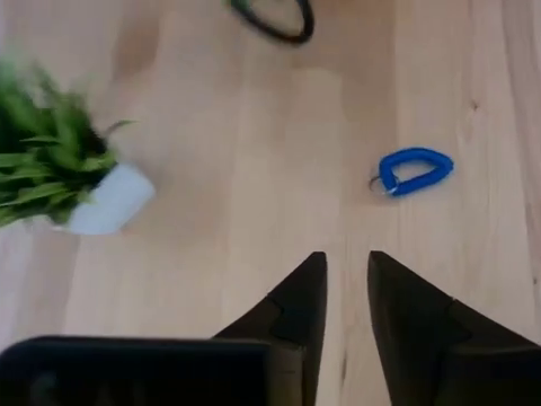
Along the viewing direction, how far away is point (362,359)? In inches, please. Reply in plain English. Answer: The estimated depth of point (362,359) from the camera is 10.2 in.
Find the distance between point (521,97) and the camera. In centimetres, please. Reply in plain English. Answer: The distance from the camera to point (521,97) is 28.0 cm.
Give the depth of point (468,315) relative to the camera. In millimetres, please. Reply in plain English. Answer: From where the picture was taken, point (468,315) is about 64 mm away.
